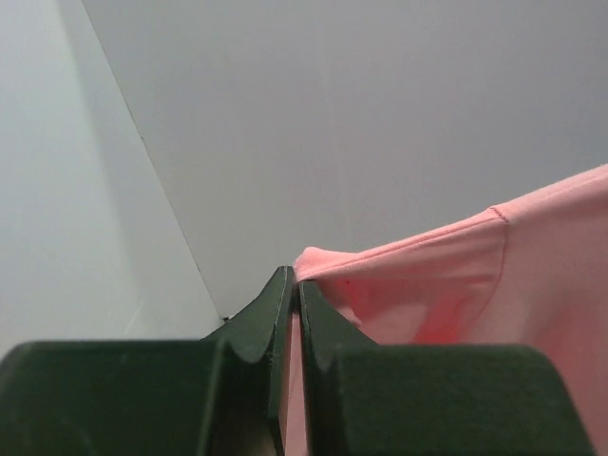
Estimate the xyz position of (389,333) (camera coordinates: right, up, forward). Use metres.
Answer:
(0.042, -0.046, 0.167)

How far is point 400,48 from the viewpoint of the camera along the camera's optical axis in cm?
68.7

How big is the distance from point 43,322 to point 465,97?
2.568ft

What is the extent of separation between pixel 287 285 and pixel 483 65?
761 mm

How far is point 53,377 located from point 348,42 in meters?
0.750

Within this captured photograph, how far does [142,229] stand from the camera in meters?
0.665

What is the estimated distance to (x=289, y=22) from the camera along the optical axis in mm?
659

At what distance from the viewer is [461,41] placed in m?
0.682

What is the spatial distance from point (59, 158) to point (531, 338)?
21.24 inches

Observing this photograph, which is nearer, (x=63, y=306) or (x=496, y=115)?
(x=63, y=306)

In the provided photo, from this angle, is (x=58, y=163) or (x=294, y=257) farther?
(x=294, y=257)

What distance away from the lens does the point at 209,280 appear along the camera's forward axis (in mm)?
944

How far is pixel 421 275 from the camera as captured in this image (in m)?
0.156

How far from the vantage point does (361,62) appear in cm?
69.6

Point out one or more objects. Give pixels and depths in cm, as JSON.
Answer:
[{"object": "pink cloth", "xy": [456, 285], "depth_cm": 16.2}]

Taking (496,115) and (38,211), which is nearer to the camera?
(38,211)

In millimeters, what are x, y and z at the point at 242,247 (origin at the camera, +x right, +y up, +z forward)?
(-129, -38, 895)

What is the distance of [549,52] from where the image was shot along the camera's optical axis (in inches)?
27.28
